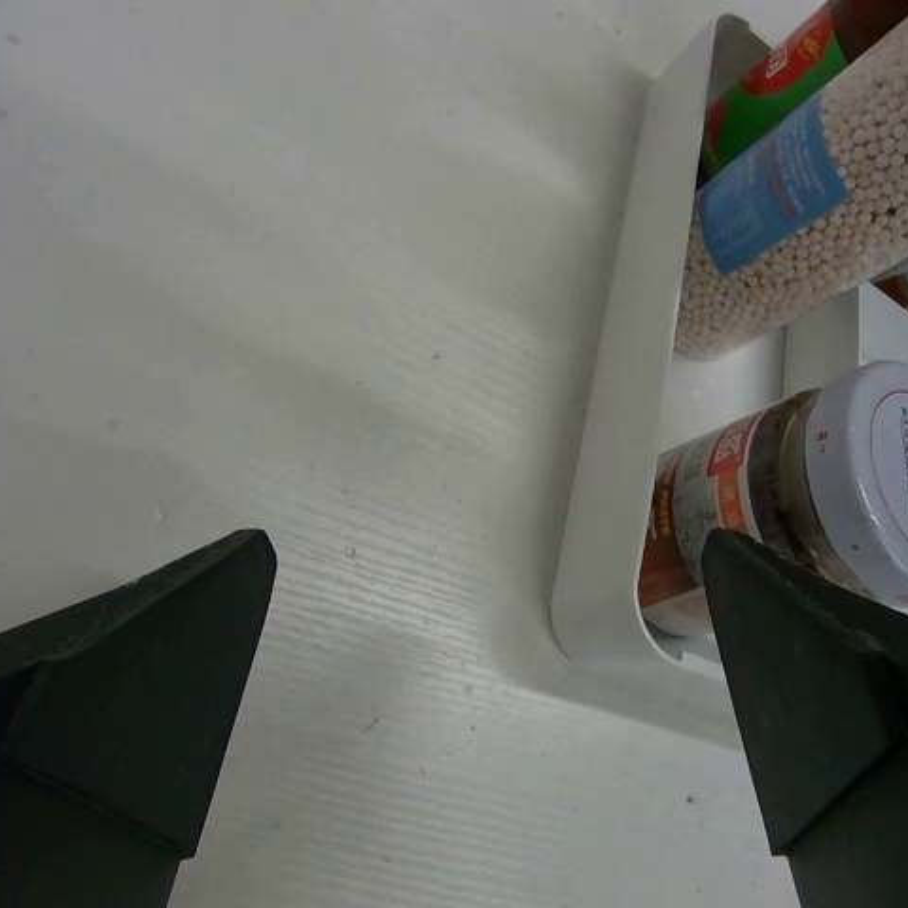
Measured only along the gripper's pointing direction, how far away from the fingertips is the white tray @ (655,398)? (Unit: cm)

7.3 centimetres

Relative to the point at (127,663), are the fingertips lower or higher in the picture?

higher

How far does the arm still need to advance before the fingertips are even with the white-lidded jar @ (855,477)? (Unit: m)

0.021 metres

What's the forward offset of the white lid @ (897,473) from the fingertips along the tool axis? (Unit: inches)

1.0 inches

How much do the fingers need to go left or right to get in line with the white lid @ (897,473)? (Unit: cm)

right: 9.6 centimetres

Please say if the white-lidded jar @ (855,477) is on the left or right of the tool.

right

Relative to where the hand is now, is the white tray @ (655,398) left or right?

right

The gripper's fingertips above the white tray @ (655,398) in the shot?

no

